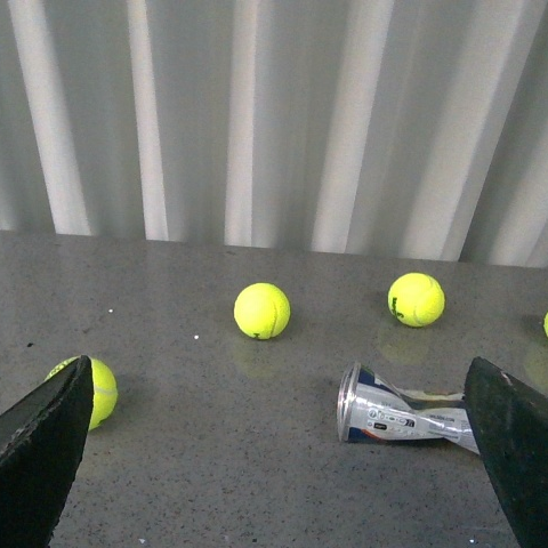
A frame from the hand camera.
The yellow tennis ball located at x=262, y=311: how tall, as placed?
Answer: Its top is 63 millimetres up.
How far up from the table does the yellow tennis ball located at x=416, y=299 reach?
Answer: I'd say 63 millimetres.
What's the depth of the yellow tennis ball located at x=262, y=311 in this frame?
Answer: About 529 millimetres from the camera.
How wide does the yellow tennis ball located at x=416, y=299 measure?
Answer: That'd be about 67 millimetres.
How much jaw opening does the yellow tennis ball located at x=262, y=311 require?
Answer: 65 millimetres
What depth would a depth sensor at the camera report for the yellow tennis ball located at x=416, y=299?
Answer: The camera is 569 millimetres from the yellow tennis ball located at x=416, y=299.
